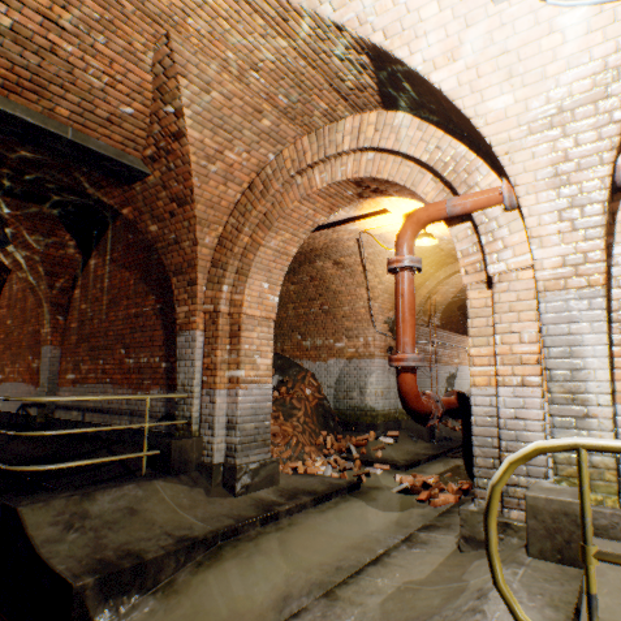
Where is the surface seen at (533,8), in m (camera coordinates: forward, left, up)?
(3.07, -1.62, 2.19)

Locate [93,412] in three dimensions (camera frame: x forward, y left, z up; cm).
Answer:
(816, 421, -199)

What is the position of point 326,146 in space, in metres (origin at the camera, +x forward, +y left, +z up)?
(5.26, -0.20, 2.03)

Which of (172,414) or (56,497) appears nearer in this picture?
(56,497)

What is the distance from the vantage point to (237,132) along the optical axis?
210 inches

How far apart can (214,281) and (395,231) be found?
4137 millimetres

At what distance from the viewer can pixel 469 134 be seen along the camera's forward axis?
167 inches

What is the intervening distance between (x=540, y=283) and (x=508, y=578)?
2.24 metres

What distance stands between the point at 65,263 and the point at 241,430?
19.8 feet

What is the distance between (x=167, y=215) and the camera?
20.3 feet

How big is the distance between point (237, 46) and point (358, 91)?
4.42 feet

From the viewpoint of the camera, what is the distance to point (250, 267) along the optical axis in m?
6.03

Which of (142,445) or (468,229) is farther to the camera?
(142,445)

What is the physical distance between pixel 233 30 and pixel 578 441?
4.37m

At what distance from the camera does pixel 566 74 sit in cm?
317

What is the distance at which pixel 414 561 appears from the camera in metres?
3.57

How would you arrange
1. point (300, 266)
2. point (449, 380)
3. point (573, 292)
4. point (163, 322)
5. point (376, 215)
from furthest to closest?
point (449, 380) > point (300, 266) > point (376, 215) > point (163, 322) > point (573, 292)

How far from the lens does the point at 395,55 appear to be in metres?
3.65

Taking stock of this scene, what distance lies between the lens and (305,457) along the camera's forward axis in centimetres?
865

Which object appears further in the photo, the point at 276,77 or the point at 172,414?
the point at 172,414

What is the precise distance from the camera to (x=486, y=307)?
395cm

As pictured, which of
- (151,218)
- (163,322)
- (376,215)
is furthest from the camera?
(376,215)

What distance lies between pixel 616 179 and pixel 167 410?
253 inches
